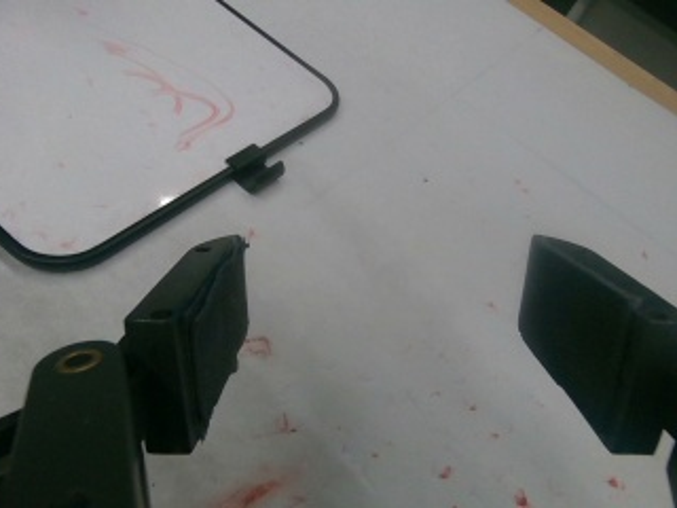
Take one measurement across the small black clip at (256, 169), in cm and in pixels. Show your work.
Actual size: about 1.7 cm
Edge pixels: (244, 150), (267, 185)
Size in pixels = sqrt((267 - 244)^2 + (185 - 150)^2) = 42 px
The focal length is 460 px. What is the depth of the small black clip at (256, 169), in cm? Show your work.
Distance from the camera = focal length * actual size / size in pixels = 460 * 1.7 / 42 = 18.6 cm
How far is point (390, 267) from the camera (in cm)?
18.6
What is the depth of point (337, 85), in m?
0.241
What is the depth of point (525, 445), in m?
0.160
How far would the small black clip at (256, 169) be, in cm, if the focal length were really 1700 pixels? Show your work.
Distance from the camera = focal length * actual size / size in pixels = 1700 * 1.7 / 42 = 68.8 cm
